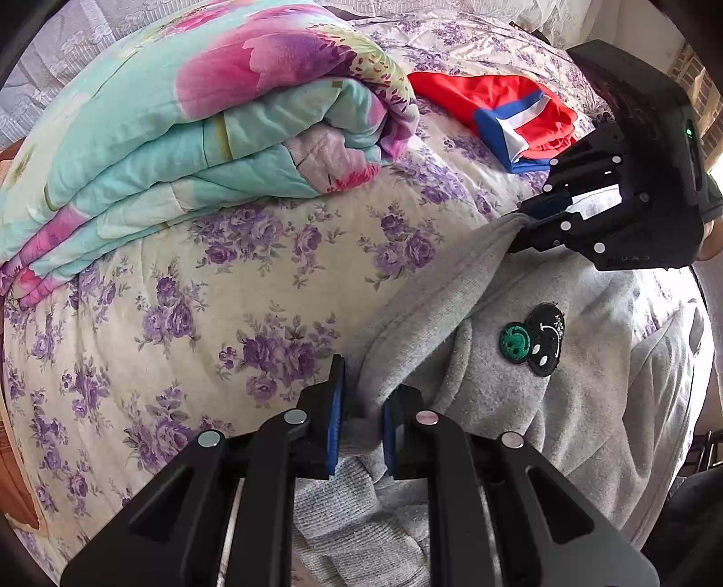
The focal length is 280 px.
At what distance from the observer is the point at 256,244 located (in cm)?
17.1

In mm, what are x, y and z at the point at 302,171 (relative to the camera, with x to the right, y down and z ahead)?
(-38, -83, 168)

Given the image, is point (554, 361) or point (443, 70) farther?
point (443, 70)

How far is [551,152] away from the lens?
0.825ft

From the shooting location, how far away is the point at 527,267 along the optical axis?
0.154 m

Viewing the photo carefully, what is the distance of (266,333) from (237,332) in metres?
0.017

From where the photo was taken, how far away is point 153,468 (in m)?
0.106

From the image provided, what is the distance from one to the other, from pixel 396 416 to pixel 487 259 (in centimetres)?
9.5

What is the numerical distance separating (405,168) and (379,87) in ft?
0.248

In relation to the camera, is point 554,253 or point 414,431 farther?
point 554,253

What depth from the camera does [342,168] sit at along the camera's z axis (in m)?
0.171

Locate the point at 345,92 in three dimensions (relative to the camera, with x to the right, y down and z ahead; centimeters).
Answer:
(-0.9, -12.4, 13.6)

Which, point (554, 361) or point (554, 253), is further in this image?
point (554, 253)

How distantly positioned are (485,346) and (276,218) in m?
0.152

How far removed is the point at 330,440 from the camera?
7.1 centimetres

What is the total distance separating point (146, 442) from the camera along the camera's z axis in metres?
0.112

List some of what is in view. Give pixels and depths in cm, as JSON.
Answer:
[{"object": "grey pants", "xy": [565, 407], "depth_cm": 13.1}]

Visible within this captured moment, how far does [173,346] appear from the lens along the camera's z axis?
0.137 m
